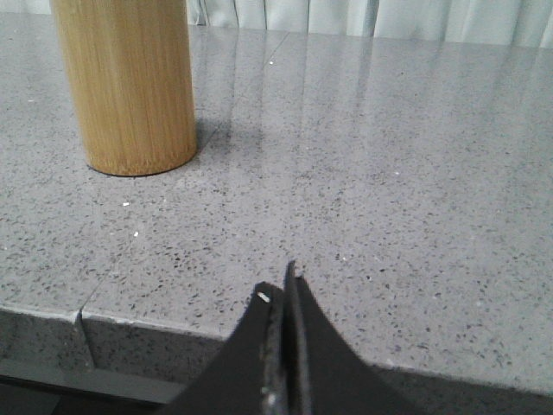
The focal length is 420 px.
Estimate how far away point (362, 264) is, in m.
0.22
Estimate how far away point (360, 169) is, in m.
0.31
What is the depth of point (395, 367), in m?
0.17
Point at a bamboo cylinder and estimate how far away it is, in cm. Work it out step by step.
Pixel: (130, 82)
Edges: (70, 90), (191, 80)
Apparent size = sqrt((191 - 70)^2 + (90 - 80)^2) = 121 px
True size: about 7.6 cm
Depth = focal length * true size / apparent size = 420 * 7.6 / 121 = 26.4 cm
